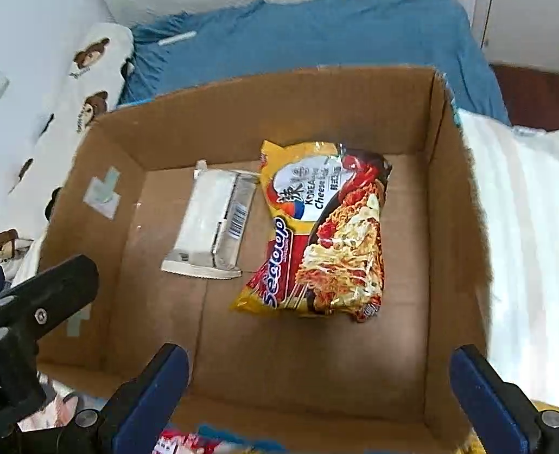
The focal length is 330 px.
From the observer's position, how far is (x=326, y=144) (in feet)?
0.95

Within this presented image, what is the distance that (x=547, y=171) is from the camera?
22.0 centimetres

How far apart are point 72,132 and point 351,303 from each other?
108.5cm

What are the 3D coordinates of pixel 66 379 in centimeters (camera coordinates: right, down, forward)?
(-16.6, 11.0, 19.6)

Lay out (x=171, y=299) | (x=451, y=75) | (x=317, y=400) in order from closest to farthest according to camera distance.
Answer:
1. (x=317, y=400)
2. (x=171, y=299)
3. (x=451, y=75)

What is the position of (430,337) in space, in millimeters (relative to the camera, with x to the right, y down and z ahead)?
(108, 79, 214)

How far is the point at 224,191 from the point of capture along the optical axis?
30.5 centimetres

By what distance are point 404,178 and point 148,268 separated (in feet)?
0.85

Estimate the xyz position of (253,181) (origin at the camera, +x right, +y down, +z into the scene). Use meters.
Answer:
(-0.025, -0.043, 0.317)

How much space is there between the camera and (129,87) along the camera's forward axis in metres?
1.07

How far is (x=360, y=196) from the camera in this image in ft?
0.82

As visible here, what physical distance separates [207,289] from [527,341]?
0.871 feet

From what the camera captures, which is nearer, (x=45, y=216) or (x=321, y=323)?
(x=321, y=323)

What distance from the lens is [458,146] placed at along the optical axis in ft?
0.58

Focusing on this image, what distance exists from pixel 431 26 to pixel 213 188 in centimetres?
98.0

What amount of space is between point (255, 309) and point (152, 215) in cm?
17.2

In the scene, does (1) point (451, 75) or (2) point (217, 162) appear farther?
(1) point (451, 75)

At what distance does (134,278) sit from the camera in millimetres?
322

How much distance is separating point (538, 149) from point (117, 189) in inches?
16.96

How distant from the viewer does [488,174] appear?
9.66 inches

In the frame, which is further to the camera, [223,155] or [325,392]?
[223,155]

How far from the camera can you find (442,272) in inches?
8.12

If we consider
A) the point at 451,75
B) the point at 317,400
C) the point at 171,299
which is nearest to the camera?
the point at 317,400
